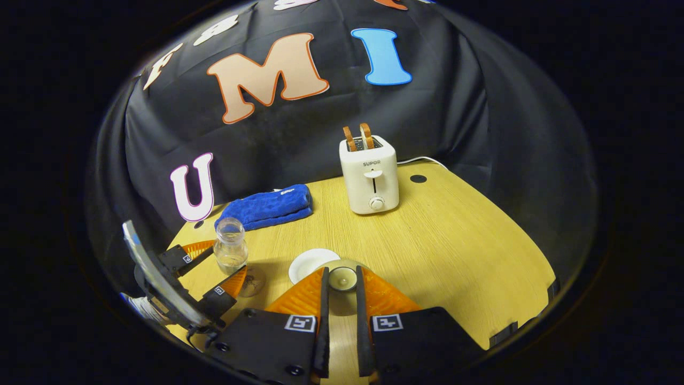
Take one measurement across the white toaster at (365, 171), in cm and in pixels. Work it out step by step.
Actual span: about 12.1 cm
Edges: (343, 176), (396, 166)
Apparent span = sqrt((396 - 343)^2 + (176 - 166)^2) = 54 px
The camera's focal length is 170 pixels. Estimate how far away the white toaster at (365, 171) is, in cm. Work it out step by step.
Depth = focal length * actual span / apparent span = 170 * 12.1 / 54 = 38.1 cm
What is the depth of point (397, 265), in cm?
27.6
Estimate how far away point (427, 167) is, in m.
0.602
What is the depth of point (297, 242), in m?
0.384
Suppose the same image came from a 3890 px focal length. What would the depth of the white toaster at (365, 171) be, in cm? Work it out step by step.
Depth = focal length * actual span / apparent span = 3890 * 12.1 / 54 = 871.6 cm
